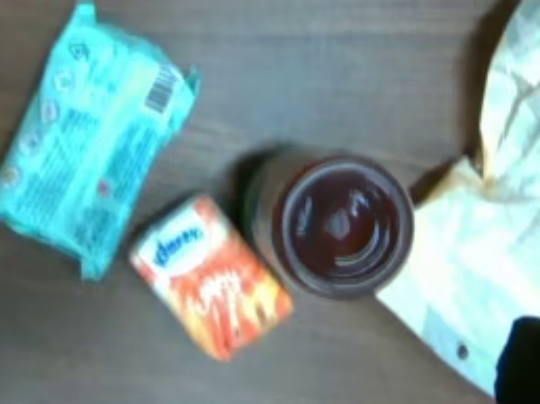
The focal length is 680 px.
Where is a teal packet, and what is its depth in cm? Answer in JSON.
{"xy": [114, 101], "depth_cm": 34.9}
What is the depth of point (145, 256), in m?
0.343
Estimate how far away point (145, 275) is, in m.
0.341
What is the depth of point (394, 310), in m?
0.342
